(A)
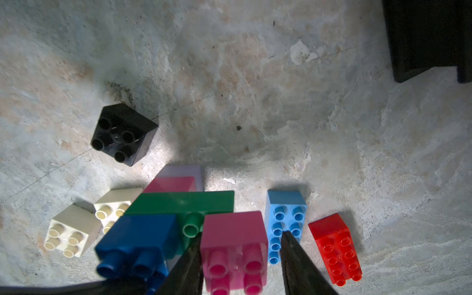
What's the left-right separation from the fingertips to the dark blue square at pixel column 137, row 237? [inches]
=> 2.0 inches left
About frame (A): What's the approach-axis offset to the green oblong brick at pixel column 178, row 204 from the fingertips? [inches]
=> 0.4 inches
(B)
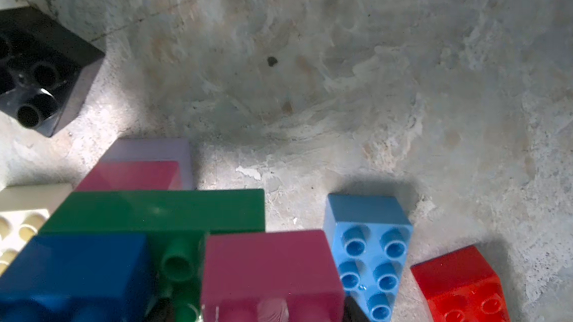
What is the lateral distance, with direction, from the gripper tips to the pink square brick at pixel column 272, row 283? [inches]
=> 0.2 inches right
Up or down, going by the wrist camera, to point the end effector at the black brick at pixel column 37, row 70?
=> up
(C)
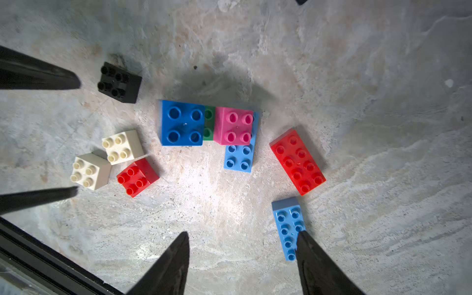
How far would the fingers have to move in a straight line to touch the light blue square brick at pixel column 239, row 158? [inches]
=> 3.7 inches
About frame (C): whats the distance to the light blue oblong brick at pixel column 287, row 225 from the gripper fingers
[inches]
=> 4.5 inches
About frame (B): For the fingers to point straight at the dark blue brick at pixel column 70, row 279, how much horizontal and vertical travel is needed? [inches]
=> 1.6 inches left, 0.9 inches up
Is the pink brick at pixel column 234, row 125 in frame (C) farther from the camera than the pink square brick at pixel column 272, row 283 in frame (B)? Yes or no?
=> yes
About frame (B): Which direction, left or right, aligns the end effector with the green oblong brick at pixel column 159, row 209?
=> left
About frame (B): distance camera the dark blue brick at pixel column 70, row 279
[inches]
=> 3.1 inches
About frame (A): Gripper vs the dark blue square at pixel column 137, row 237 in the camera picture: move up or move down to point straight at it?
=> up
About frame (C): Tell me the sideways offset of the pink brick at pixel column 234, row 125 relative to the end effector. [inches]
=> 0.3 inches left
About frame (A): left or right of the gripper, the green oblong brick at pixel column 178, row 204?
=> left
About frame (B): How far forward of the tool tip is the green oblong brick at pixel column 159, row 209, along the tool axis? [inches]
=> 0.6 inches
